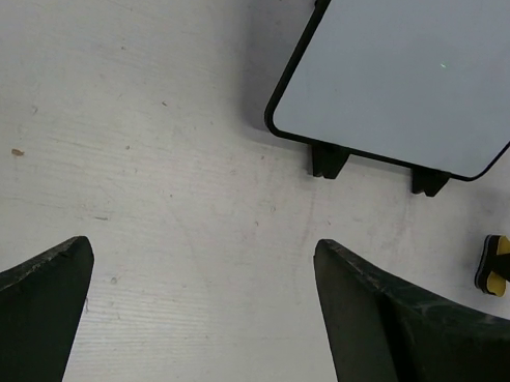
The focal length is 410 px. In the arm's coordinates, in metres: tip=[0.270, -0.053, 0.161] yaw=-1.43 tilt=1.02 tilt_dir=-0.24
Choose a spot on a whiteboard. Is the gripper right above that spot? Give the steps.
Whiteboard: pixel (425, 68)
Spot straight below the gripper: (99, 230)
Offset right in the image ≈ 0.237 m
Offset up in the image ≈ 0.127 m
Image right, in the arm's axes = (cos(yaw), sin(yaw)) = (cos(-1.43), sin(-1.43)) = (0.140, -0.990)
Image up, in the arm's axes = (-sin(yaw), cos(yaw)) = (0.990, 0.140)
Move = offset right × image right + offset up × image up = 0.237 × (0.140, -0.990) + 0.127 × (0.990, 0.140) = (0.159, -0.217) m
New position = tip + move = (0.270, -0.053) + (0.159, -0.217) = (0.429, -0.270) m
Distance to move = √(0.159² + (-0.217)²) = 0.269 m
Lined up (within 0.02 m)? 0.269 ≥ 0.02, so no
